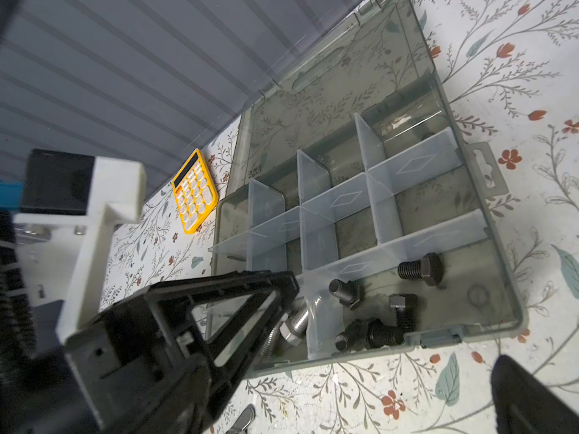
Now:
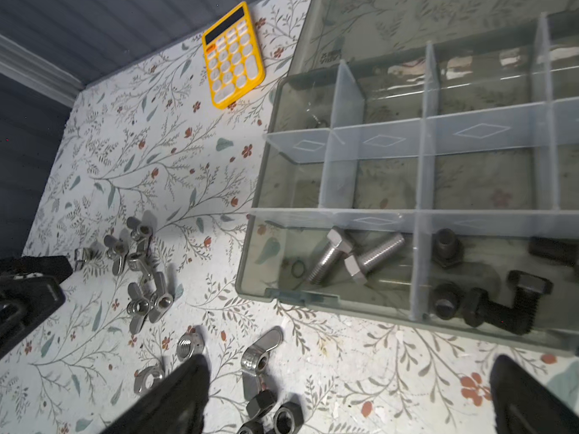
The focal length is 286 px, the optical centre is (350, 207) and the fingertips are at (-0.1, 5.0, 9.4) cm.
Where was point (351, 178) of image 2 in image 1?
[283, 258]
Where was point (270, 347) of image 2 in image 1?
[244, 424]
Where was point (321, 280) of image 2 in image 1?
[273, 351]
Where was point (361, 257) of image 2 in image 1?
[292, 322]
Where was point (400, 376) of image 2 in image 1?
[341, 415]
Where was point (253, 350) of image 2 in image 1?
[231, 432]
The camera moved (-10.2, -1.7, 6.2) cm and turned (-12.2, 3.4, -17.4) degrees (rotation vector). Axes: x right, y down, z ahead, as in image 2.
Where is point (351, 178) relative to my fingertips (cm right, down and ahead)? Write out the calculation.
Same point in image 1: (283, 258)
Lens distortion: small
With the camera's turn undone = (283, 258) rotated by (12.2, -3.4, 17.4) degrees = (262, 173)
Disparity in x = 262 - 351 = -89 px
Pixels from centre = 262 - 350 = -88 px
Depth = (focal length * move right - pixels from centre * move ahead) / disparity = (286 * (-10.2) - (-88) * 6.2) / (-89) = (-2917.2 - (-545.6)) / (-89) = -2371.6 / (-89) = 26.6 cm
Right of the camera ~ 0.1 cm
Down from the camera ~ -2.5 cm
Offset = (right, down, depth) - fingertips = (0.1, -2.5, 26.6) - (-0.1, 5.0, 9.4) = (0.2, -7.5, 17.2) cm
Is that point where the fingertips would close? no
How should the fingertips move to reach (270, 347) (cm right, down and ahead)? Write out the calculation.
Same point in image 1: (244, 424)
Lens distortion: small
With the camera's turn undone = (244, 424) rotated by (12.2, -3.4, 17.4) degrees = (191, 307)
Disparity in x = 191 - 270 = -79 px
Pixels from centre = 191 - 350 = -159 px
Depth = (focal length * move right - pixels from centre * move ahead) / disparity = (286 * (-10.2) - (-159) * 6.2) / (-79) = (-2917.2 - (-985.8)) / (-79) = -1931.4 / (-79) = 24.4 cm
Right of the camera ~ -6.8 cm
Down from the camera ~ 11.2 cm
Offset = (right, down, depth) - fingertips = (-6.8, 11.2, 24.4) - (-0.1, 5.0, 9.4) = (-6.7, 6.2, 15.0) cm
Is that point where the fingertips would close? no
